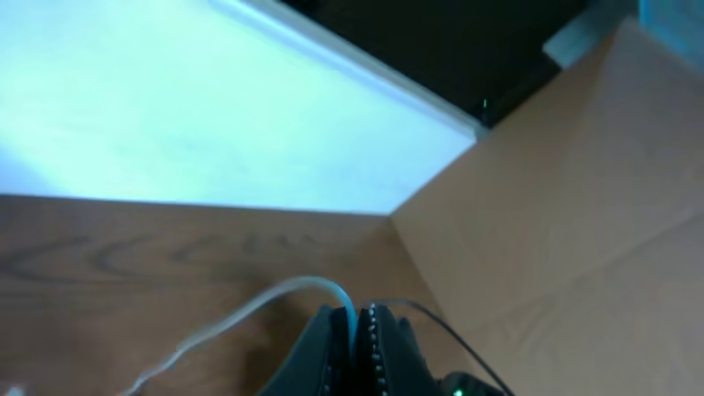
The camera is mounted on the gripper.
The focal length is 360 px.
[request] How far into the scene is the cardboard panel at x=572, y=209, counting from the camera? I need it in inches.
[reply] Approximately 32.2 inches
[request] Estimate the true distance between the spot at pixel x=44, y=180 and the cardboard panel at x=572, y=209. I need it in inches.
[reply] Approximately 38.5 inches
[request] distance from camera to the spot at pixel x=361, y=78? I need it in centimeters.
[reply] Approximately 58.5 centimeters
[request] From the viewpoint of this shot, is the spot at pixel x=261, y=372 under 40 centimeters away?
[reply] No
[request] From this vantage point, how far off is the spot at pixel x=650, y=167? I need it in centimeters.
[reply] Approximately 73.2 centimeters
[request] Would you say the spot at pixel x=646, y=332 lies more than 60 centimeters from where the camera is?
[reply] Yes
